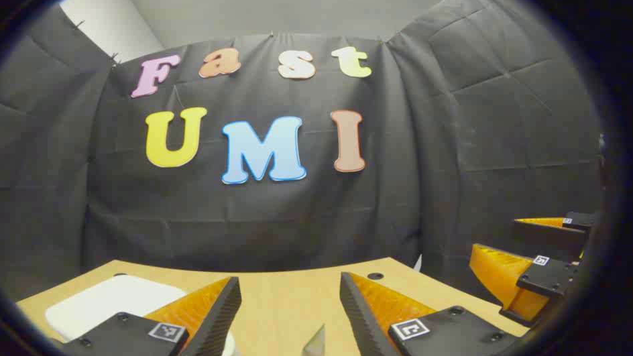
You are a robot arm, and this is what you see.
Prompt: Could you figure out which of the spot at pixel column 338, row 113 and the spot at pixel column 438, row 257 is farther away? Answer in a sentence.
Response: Between the spot at pixel column 338, row 113 and the spot at pixel column 438, row 257, the object deeper in the scene is the spot at pixel column 338, row 113.

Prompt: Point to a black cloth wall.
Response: column 262, row 228

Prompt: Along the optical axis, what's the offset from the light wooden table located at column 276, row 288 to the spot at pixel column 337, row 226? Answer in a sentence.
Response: Compared with the light wooden table located at column 276, row 288, the spot at pixel column 337, row 226 is farther from the lens by 412 millimetres.

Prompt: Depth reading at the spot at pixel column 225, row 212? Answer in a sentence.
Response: From where the picture was taken, the spot at pixel column 225, row 212 is about 878 millimetres away.

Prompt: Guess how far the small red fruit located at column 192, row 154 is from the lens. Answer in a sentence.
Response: I don't see the small red fruit anywhere in the frame.

